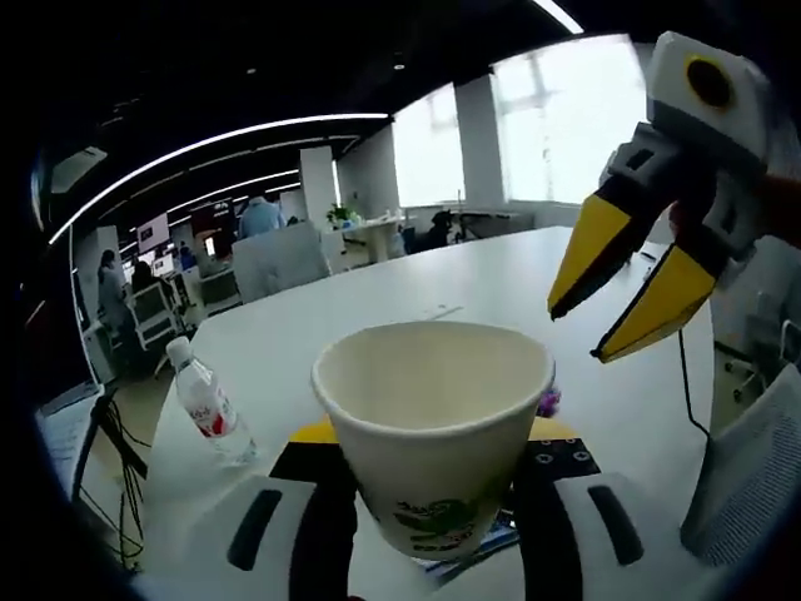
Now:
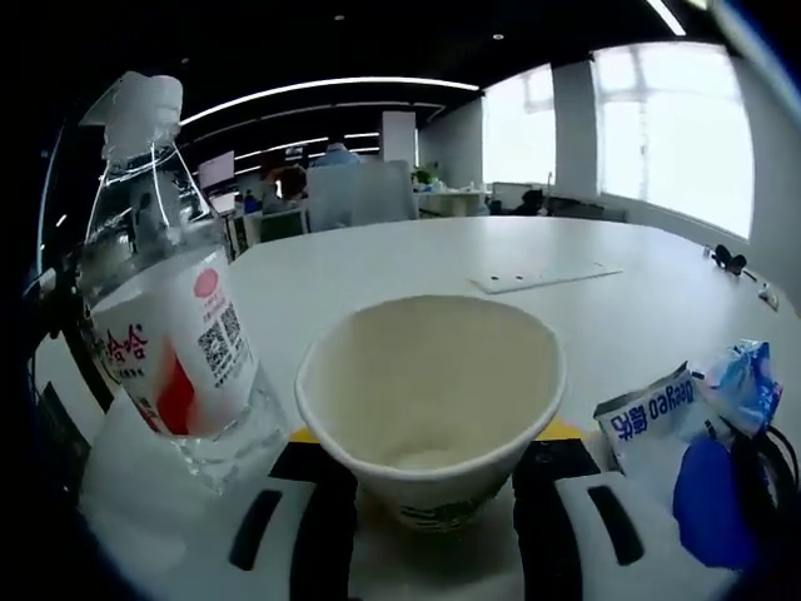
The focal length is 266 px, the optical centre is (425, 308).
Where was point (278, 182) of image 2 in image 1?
[209, 240]
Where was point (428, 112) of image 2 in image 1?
[343, 143]
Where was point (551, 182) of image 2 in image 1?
[461, 197]
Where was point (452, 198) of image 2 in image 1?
[371, 229]
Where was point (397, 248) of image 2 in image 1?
[302, 318]
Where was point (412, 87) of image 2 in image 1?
[325, 123]
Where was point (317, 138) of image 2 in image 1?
[242, 182]
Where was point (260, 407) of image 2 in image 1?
[240, 422]
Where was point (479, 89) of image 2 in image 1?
[389, 116]
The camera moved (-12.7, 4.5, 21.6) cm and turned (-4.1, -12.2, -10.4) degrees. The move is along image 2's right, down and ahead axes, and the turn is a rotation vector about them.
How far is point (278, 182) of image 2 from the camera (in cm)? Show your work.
Match in image 1: (209, 240)
Lens distortion: too large to triangulate
Depth by eye ~ 163.8 cm
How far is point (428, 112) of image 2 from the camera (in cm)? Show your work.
Match in image 1: (343, 143)
Lens distortion: too large to triangulate
Depth by eye ~ 473.5 cm
